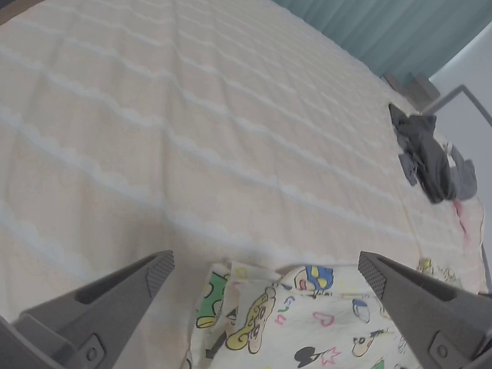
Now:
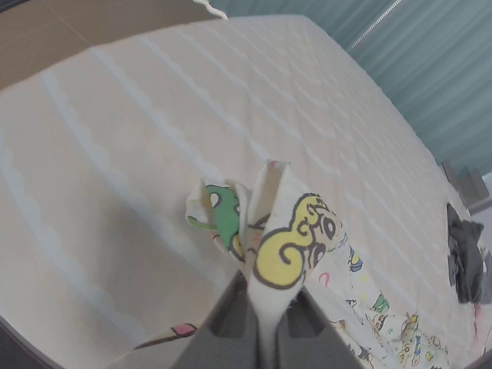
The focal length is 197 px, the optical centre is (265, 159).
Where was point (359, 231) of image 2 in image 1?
[201, 130]
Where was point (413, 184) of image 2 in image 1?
[329, 84]
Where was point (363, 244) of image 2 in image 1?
[211, 144]
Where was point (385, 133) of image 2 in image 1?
[283, 41]
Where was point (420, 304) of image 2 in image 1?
[359, 215]
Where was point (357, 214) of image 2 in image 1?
[200, 111]
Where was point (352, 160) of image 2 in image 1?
[205, 60]
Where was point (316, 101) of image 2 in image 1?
[159, 18]
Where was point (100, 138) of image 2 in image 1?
out of view
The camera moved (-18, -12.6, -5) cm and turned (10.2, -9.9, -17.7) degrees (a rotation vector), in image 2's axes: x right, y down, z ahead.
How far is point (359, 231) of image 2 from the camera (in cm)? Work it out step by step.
Match in image 1: (201, 130)
Lens distortion: too large to triangulate
Depth ~ 28.9 cm
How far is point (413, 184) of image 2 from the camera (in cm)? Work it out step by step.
Match in image 1: (329, 84)
Lens distortion: too large to triangulate
Depth ~ 56.6 cm
